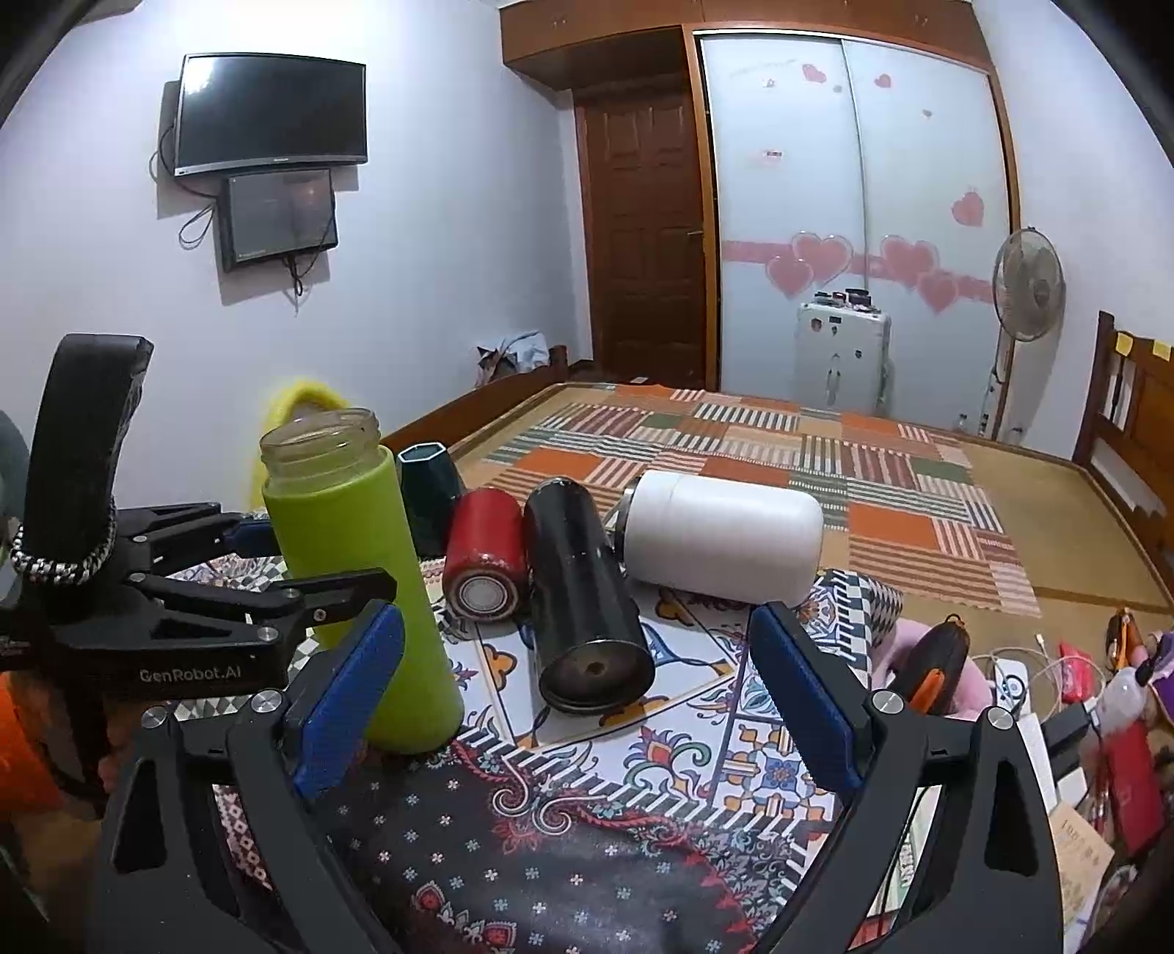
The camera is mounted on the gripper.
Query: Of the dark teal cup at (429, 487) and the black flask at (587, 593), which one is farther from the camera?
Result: The dark teal cup
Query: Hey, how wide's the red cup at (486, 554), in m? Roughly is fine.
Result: Approximately 0.06 m
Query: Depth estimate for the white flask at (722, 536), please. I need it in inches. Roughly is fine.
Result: Approximately 11 in
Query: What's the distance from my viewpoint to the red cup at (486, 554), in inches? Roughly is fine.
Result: Approximately 12 in
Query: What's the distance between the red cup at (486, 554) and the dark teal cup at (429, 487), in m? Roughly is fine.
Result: Approximately 0.12 m
